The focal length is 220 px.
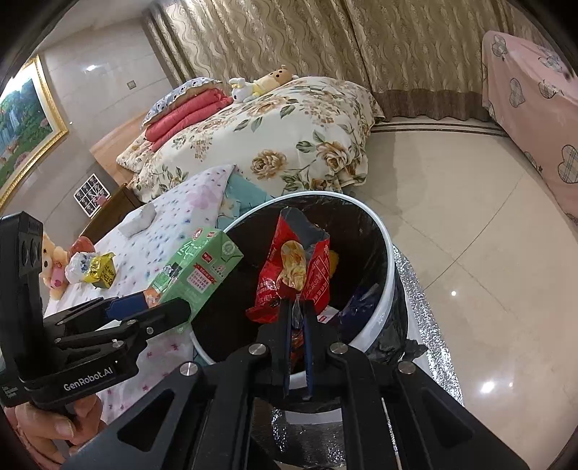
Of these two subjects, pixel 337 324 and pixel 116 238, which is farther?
pixel 116 238

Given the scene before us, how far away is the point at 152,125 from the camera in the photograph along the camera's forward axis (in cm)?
110.3

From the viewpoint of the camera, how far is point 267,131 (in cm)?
72.7

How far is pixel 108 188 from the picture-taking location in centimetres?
119.6

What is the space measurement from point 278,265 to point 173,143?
4.073 feet

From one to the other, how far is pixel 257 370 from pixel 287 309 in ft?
0.139

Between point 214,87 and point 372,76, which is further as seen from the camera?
point 372,76

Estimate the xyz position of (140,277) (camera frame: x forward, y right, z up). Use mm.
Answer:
(232, -194, -37)

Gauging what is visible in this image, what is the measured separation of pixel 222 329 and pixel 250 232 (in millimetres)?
123

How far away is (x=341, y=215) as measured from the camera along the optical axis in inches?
9.17

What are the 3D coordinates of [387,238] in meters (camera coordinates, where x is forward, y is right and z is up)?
(0.166, 0.074, 0.008)

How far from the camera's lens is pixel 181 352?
6.87 inches

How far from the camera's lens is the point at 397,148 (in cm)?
112.3

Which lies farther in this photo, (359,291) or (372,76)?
(372,76)

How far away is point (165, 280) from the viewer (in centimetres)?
15.4

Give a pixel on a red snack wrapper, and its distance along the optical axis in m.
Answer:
(289, 268), 0.145 m

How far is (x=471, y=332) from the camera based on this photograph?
1.378 ft

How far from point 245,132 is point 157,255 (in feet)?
2.253
